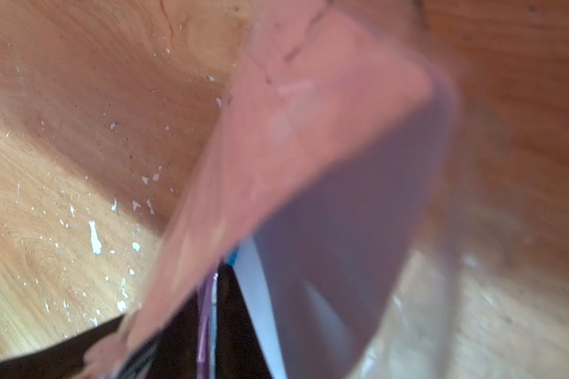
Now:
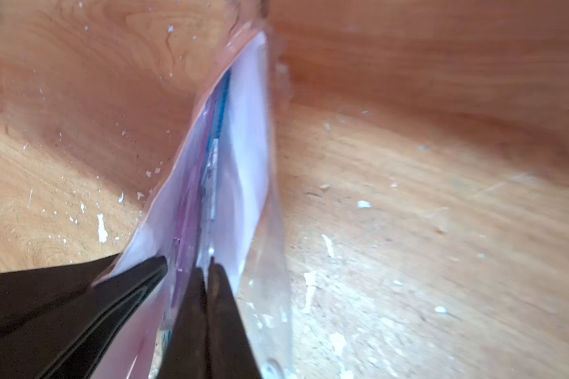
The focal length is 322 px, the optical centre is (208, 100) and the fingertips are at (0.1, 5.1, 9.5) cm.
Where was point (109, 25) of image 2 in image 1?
out of view
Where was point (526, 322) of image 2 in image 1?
out of view
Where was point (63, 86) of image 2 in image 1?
[41, 64]
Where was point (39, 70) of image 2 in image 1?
[14, 43]
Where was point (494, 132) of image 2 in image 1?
out of view
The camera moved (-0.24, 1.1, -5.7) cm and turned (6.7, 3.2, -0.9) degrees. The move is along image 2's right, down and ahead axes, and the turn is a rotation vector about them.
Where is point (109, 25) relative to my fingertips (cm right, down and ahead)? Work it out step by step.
Same point in image 1: out of view, so can't triangulate
Depth by eye ~ 23.1 cm
Right of the camera ~ -7.1 cm
Down from the camera ~ -5.0 cm
From the fingertips = (right, down, depth) - fingertips = (-7.1, -5.0, 23.1) - (0.1, 5.1, 9.5) = (-7.2, -10.1, 13.6) cm
Is that point where the fingertips would close? no
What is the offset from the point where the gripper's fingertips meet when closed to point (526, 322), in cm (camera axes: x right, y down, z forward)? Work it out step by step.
Same point in image 1: out of view, so can't triangulate
Depth by eye ~ 12.2 cm
Right of the camera ~ 12.1 cm
Down from the camera ~ 7.8 cm
From the fingertips = (right, down, depth) - fingertips = (12.1, 7.8, 12.2) - (0.1, 5.1, 9.5) = (12.0, 2.7, 2.7) cm
Is that point where the fingertips would close? no
